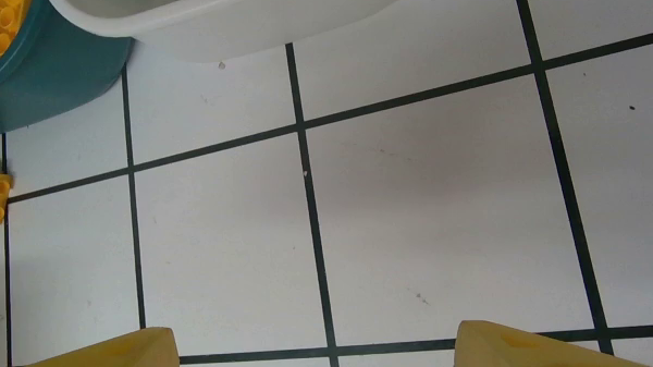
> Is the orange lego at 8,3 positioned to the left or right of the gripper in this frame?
Left
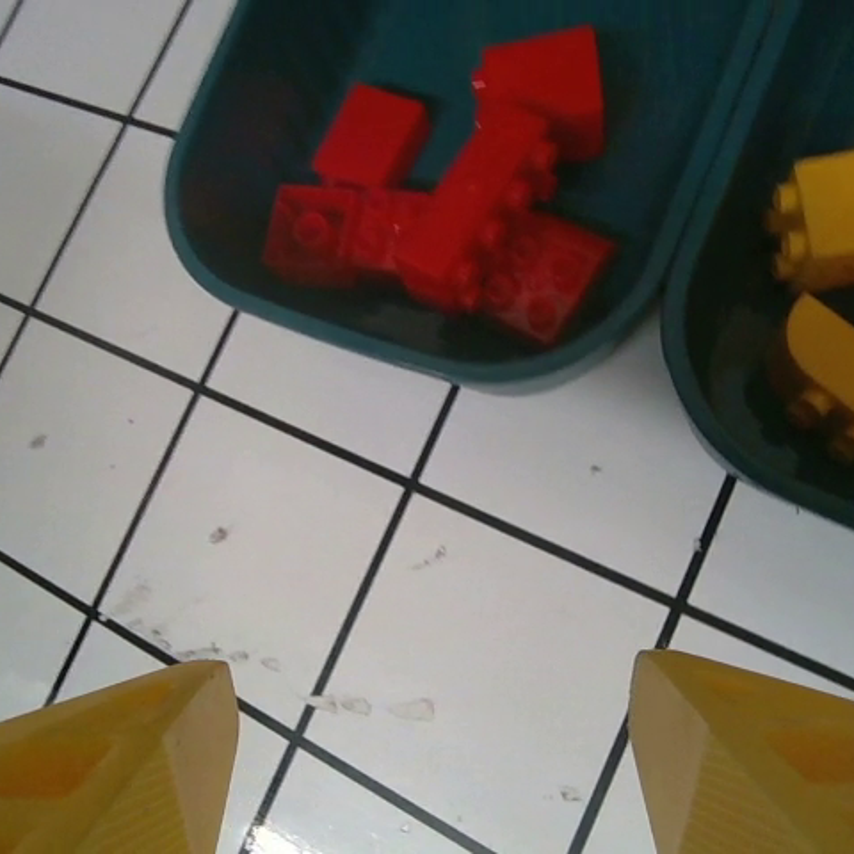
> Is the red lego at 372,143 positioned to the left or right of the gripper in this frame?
Left
